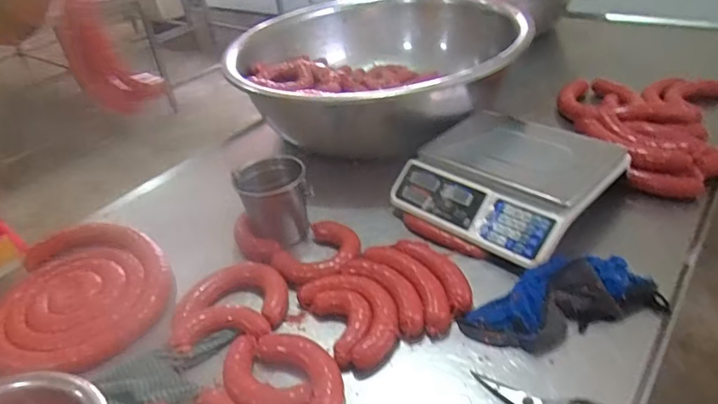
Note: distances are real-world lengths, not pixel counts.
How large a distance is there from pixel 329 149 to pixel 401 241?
370mm

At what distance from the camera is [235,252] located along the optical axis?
3.167 feet

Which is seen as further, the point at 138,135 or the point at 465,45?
the point at 138,135

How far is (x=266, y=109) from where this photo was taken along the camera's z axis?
1196 mm

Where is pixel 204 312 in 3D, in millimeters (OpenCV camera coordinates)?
(-243, 173, 800)

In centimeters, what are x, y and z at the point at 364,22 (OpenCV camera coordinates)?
(1.5, -49.6, 141.2)

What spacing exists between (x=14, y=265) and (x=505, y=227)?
38.35 inches

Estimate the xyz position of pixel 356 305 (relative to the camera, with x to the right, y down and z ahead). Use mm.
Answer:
(-5, 160, 784)

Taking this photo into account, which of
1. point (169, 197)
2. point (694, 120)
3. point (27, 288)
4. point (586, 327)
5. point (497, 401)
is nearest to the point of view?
point (497, 401)

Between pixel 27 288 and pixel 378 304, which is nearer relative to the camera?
pixel 378 304

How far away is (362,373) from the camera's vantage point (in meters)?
0.71

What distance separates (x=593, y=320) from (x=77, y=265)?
2.892 ft

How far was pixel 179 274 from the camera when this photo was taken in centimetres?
96.0

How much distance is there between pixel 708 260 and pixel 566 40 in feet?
3.26

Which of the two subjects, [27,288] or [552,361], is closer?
[552,361]

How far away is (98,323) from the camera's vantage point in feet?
2.73

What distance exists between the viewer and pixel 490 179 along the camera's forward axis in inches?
35.87

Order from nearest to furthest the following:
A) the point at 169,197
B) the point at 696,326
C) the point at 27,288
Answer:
the point at 27,288, the point at 169,197, the point at 696,326

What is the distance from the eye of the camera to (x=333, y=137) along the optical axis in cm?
116.6

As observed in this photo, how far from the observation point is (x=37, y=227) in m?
2.38

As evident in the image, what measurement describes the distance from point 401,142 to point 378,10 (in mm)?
475

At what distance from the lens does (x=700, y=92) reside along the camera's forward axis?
3.800 ft

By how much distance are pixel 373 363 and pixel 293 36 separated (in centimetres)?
104.6
